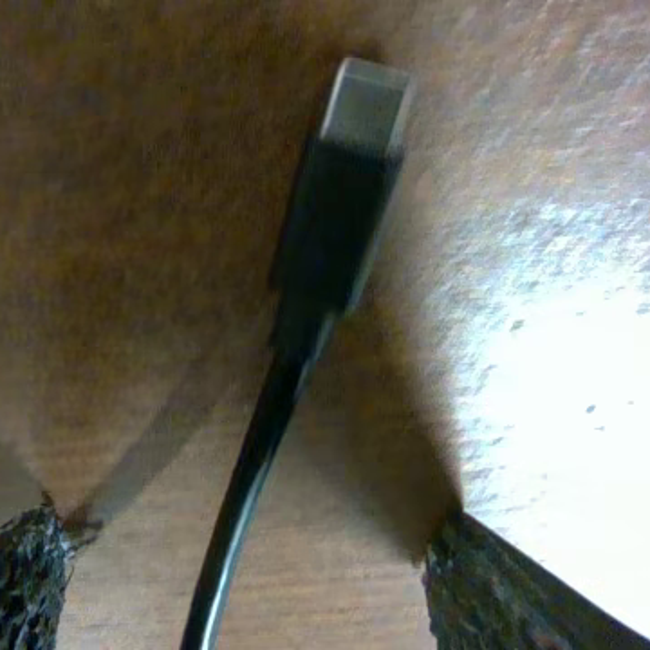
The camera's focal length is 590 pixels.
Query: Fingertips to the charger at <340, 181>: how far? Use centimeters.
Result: Around 5.9 centimeters
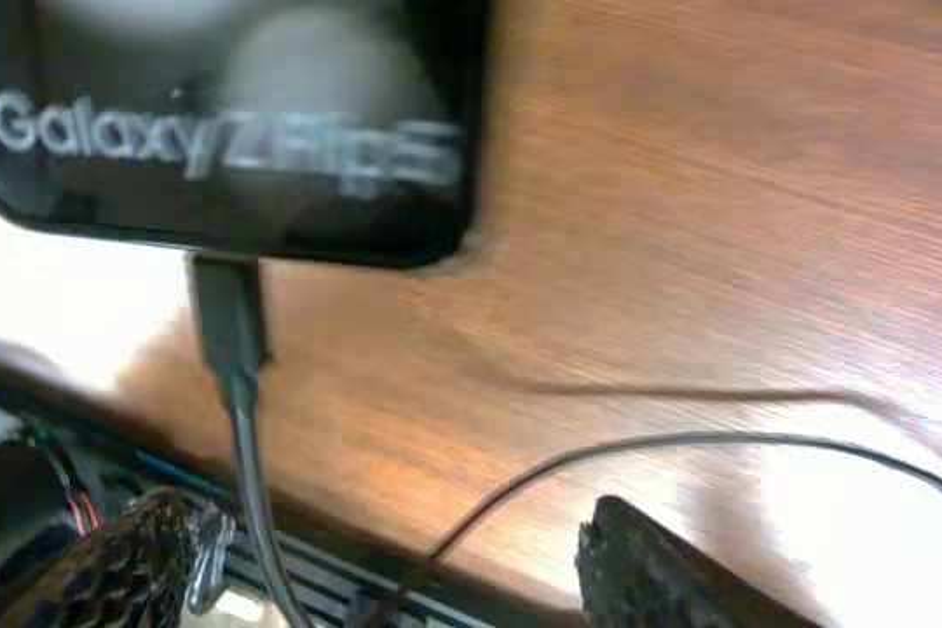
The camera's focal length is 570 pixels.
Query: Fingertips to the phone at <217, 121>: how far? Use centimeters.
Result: Around 6.7 centimeters
